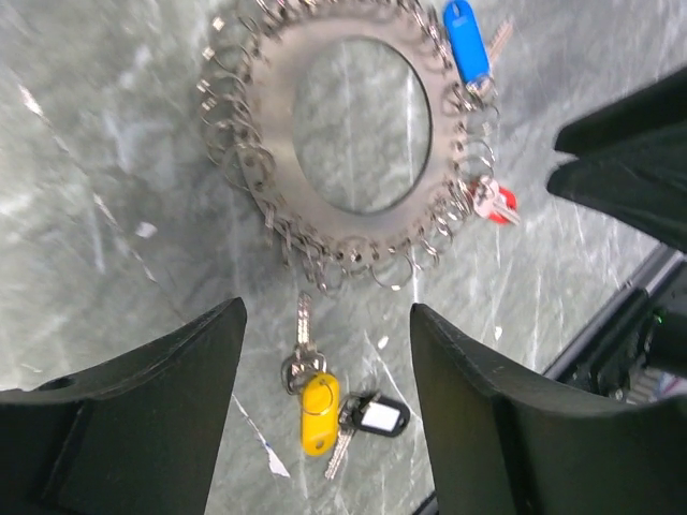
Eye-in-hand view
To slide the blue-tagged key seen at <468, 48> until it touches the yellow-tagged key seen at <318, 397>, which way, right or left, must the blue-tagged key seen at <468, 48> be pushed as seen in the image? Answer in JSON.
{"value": "left"}

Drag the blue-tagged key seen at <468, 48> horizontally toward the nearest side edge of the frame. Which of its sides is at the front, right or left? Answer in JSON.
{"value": "right"}

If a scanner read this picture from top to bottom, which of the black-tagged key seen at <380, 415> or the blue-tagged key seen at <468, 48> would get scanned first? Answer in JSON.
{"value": "the blue-tagged key"}

